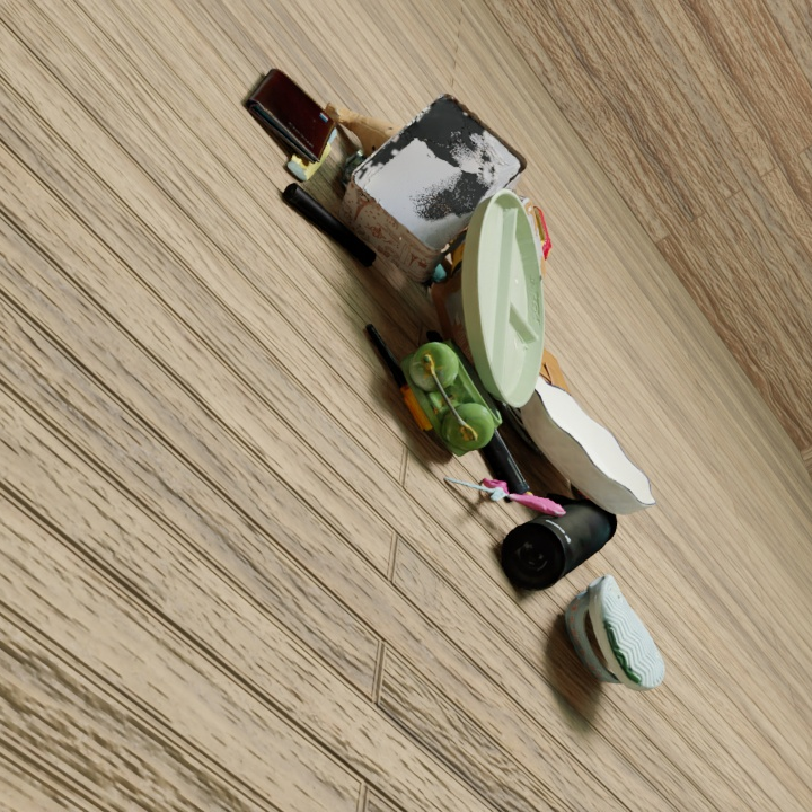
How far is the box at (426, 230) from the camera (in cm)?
116.5
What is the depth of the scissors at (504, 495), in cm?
105.3
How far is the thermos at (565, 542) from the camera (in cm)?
113.1
